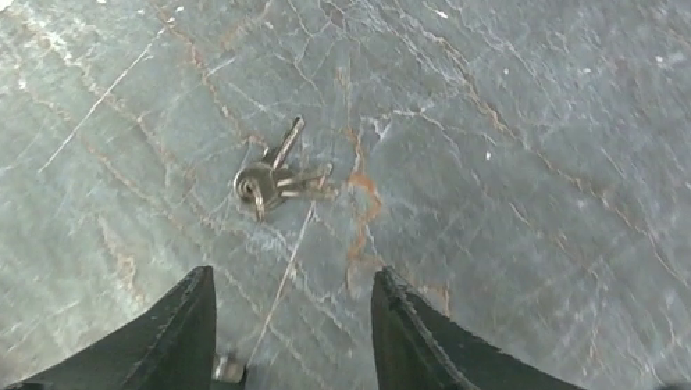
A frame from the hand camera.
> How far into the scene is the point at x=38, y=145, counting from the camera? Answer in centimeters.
18.7 cm
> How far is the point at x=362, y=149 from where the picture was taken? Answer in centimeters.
20.5 cm
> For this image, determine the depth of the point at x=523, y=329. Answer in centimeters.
22.2 cm
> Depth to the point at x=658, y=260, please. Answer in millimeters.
228 mm
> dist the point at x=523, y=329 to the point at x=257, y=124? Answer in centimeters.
12.1 cm
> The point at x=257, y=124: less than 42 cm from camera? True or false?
true
